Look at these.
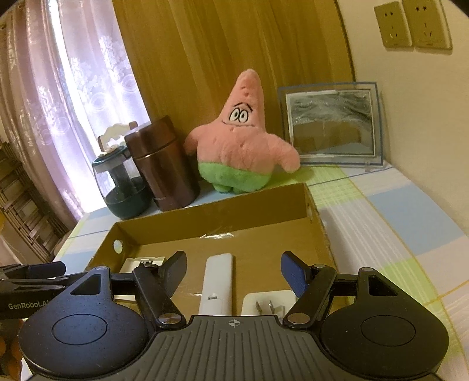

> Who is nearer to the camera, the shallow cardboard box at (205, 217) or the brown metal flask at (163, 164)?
The shallow cardboard box sits closer.
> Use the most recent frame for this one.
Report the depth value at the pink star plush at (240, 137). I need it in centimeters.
I'd estimate 38.1 cm.
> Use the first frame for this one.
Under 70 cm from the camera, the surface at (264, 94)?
Yes.
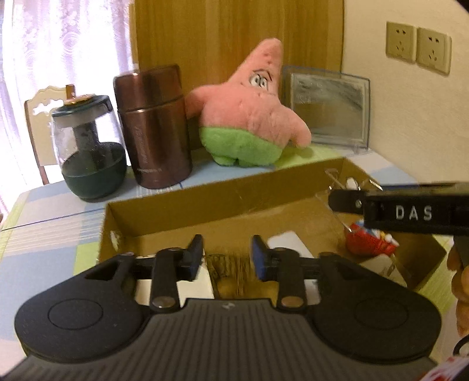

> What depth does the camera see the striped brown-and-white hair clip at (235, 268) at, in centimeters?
Roughly 22.4 cm from the viewpoint.
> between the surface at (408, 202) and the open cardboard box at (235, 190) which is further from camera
The open cardboard box at (235, 190) sits farther back.
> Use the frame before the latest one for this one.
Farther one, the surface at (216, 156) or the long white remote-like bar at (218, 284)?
The surface at (216, 156) is deeper.
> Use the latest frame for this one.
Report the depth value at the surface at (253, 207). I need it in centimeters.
I'd estimate 29.4 cm.
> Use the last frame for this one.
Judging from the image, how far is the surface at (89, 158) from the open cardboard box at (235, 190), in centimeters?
Somewhere around 23.9 cm.
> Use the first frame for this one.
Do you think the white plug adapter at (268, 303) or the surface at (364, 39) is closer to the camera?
The white plug adapter at (268, 303), by the look of it.
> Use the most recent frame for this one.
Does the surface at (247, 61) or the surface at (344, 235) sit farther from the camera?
The surface at (247, 61) is the more distant one.
